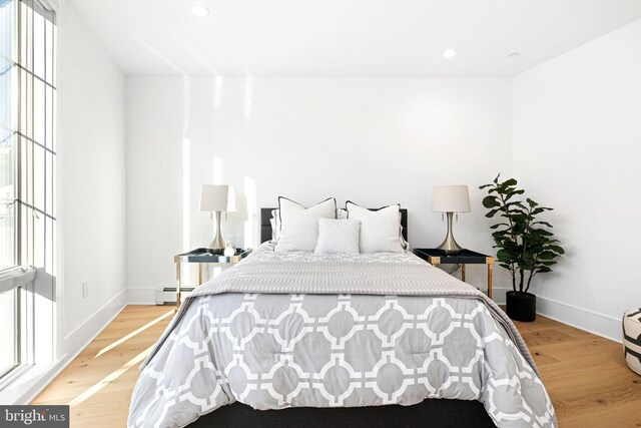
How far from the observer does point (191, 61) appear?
3.13m

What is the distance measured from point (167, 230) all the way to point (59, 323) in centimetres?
146

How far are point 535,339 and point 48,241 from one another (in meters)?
3.76

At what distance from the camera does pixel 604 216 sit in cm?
272

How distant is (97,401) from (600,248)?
392 cm

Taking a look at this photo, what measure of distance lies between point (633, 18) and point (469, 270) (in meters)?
2.56

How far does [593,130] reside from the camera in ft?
9.12

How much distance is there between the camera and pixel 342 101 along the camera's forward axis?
3.53m

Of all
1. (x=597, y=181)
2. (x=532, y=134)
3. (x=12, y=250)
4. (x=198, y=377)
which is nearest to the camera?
(x=198, y=377)

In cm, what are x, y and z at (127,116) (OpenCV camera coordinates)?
(-212, -107, 344)

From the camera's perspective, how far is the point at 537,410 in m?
1.34

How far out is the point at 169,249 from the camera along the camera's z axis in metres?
3.47

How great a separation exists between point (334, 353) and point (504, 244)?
8.13 feet

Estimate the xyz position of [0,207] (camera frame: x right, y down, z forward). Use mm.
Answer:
(-1883, -35, 1839)

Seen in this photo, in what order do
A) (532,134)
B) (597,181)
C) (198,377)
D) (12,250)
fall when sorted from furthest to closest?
1. (532,134)
2. (597,181)
3. (12,250)
4. (198,377)

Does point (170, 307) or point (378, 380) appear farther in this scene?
point (170, 307)

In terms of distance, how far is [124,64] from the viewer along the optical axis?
320 centimetres

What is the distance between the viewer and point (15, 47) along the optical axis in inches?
76.7

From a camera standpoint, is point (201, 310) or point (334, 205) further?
point (334, 205)

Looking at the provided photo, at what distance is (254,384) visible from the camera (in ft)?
4.36

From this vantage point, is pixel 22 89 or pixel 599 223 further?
pixel 599 223

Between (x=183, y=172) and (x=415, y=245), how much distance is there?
2727 millimetres

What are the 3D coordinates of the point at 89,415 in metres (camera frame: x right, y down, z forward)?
(-1.21, 1.05, 1.63)
